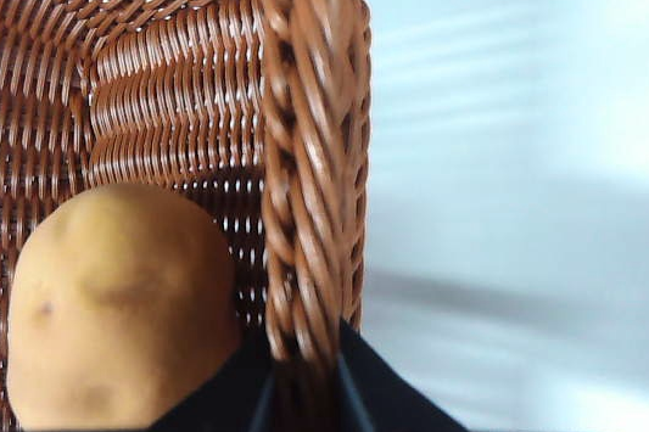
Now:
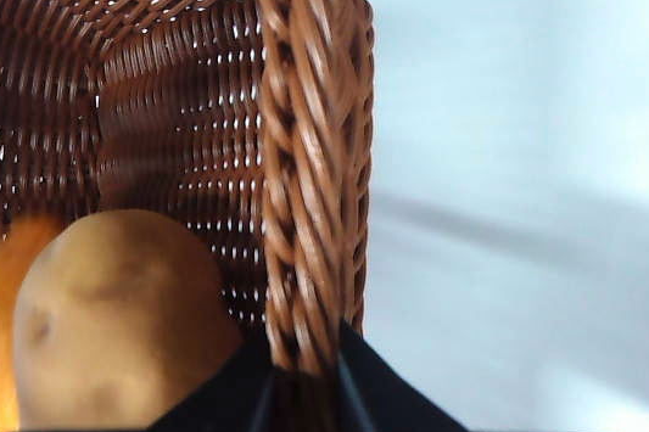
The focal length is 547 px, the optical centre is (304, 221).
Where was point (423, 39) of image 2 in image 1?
hidden
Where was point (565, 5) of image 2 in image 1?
hidden
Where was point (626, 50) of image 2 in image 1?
hidden
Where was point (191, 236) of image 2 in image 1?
moved
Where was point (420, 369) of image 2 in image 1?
out of view
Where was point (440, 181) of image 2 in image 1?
hidden
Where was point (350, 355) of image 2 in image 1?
on the gripper
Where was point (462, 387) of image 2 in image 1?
out of view
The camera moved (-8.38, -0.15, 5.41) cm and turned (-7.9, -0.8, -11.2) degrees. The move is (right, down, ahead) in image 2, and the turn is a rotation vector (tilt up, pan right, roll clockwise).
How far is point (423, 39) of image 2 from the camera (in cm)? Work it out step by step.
Match in image 1: hidden, so can't triangulate
Depth ≈ 28.8 cm
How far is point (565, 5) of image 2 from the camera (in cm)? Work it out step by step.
Match in image 1: hidden, so can't triangulate
Depth ≈ 24.0 cm
